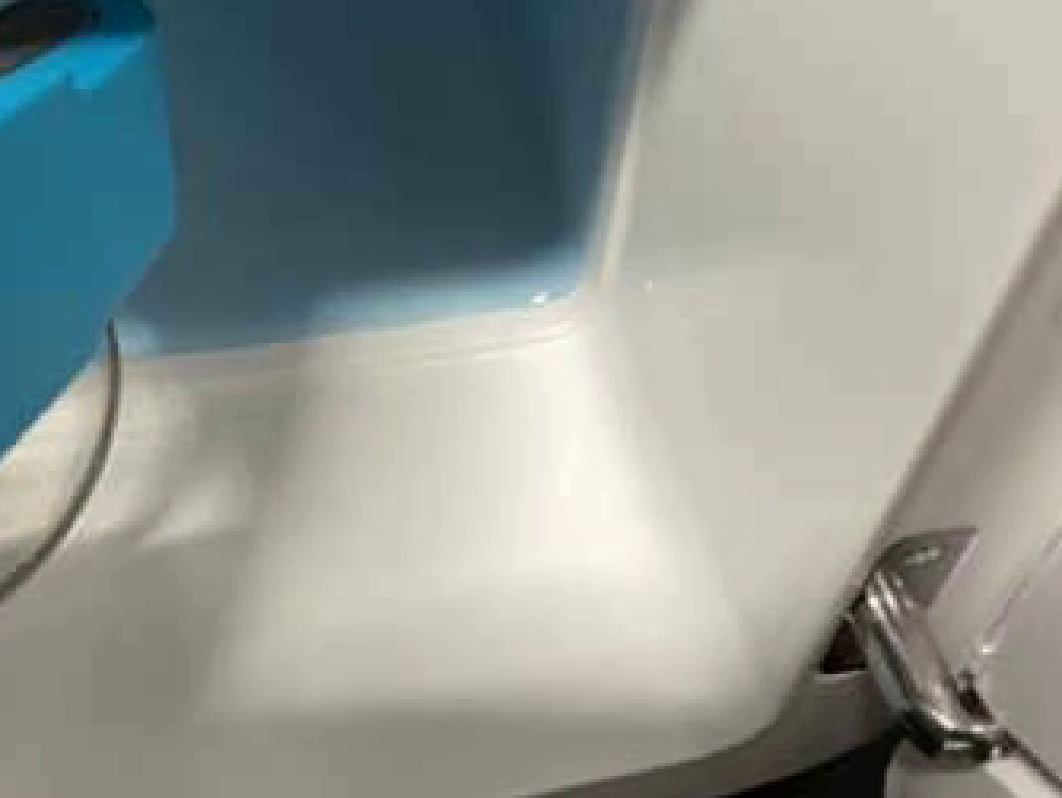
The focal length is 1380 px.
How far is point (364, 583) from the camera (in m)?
0.213
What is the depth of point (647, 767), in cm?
19.7
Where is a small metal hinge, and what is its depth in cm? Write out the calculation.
Location: (939, 707)
Endpoints: (903, 540), (943, 762)
Apparent size = sqrt((943 - 903)**2 + (762 - 540)**2) = 226 px
Physical size ~ 2.8 cm
Depth = focal length * physical size / apparent size = 1380 * 2.8 / 226 = 17.1 cm
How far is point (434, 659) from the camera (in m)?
0.206
